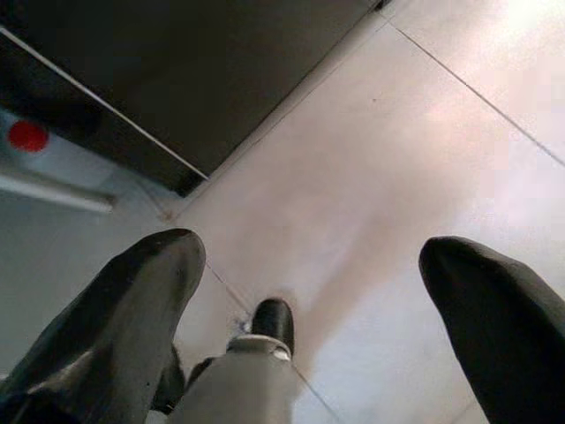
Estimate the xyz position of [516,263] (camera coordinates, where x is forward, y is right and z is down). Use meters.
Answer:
(0.075, 0.049, 0.012)

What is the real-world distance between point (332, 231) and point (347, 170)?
4.39 inches

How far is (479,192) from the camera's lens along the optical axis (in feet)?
1.966

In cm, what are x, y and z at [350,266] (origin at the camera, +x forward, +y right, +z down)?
(60.9, 11.7, 9.9)

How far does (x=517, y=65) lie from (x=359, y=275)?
46.7cm

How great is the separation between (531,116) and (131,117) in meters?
0.639

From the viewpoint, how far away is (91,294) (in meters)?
0.065

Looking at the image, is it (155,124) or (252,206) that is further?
(252,206)

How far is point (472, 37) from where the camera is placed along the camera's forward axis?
2.145 feet

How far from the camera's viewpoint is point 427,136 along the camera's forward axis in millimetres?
627

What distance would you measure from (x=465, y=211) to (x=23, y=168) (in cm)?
67.8

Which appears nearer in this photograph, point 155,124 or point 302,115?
point 155,124

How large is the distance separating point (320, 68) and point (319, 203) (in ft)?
0.839

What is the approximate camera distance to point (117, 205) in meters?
0.708

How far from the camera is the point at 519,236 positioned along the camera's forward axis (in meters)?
0.580

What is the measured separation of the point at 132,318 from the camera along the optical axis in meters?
0.064

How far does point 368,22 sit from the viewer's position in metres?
0.673

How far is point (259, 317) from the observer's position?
60.4 centimetres

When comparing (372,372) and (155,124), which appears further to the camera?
(372,372)

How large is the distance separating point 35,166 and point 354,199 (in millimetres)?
494

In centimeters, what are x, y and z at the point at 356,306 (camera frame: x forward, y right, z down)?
(59.8, 12.4, 16.6)
